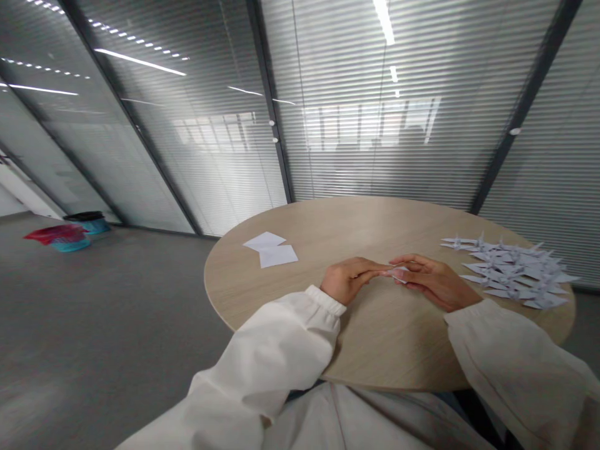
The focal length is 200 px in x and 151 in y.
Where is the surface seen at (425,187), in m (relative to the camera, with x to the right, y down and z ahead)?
(1.192, -0.473, 1.757)

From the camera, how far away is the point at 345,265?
27.1 cm

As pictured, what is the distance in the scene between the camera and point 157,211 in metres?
2.241

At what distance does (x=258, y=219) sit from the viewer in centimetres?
71.8

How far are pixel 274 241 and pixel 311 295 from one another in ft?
1.033

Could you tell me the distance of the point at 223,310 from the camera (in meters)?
0.371

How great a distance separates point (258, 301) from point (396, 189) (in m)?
1.741

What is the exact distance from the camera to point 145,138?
1.662 meters

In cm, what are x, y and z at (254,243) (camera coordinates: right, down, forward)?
(-12.1, 6.9, 57.2)

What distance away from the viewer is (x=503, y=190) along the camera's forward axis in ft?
2.752

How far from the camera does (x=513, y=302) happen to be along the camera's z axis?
0.283 meters

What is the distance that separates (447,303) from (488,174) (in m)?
1.018

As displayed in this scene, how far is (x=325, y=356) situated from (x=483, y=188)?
117.9 centimetres

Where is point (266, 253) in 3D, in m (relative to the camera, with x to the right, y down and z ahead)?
(-0.081, 0.096, 0.519)

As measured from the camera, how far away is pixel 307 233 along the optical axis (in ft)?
1.984

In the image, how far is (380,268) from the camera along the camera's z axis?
28.4cm

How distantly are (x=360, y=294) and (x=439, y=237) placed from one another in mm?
330
